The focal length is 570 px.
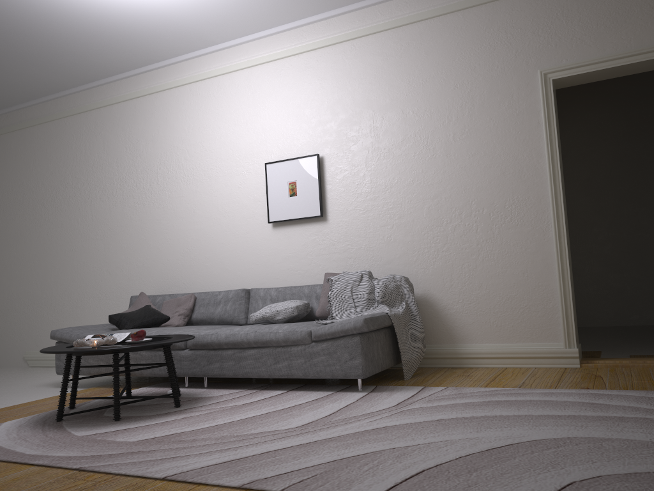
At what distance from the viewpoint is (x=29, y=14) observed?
4.85m

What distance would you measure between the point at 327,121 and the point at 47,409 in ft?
10.5

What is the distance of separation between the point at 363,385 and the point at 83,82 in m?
4.84

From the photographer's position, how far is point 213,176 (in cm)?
570

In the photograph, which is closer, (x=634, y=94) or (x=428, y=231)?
(x=428, y=231)

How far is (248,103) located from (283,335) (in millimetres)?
2646

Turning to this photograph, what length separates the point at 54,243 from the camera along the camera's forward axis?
21.9 ft

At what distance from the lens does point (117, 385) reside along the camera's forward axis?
11.0 ft

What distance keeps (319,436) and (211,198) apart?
140 inches

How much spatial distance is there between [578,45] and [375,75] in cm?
166

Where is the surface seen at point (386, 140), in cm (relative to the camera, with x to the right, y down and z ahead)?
(32, -92, 491)

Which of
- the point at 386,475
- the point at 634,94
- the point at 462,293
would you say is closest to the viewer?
the point at 386,475

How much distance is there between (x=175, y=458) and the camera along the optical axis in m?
2.47

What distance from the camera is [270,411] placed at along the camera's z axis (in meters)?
3.31

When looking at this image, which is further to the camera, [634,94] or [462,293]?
[634,94]

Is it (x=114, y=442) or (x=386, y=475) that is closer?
(x=386, y=475)

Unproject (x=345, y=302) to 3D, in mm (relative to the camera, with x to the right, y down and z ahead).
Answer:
(-29, 435, 4404)

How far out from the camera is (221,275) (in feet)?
18.4

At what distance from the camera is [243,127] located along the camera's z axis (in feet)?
18.3

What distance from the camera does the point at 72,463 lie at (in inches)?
98.2

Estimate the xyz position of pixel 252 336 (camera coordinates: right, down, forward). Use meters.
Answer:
(-0.69, 0.64, 4.04)

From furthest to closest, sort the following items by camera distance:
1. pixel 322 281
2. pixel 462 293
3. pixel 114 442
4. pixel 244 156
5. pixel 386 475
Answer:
pixel 244 156, pixel 322 281, pixel 462 293, pixel 114 442, pixel 386 475

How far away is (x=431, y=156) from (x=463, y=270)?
990 mm
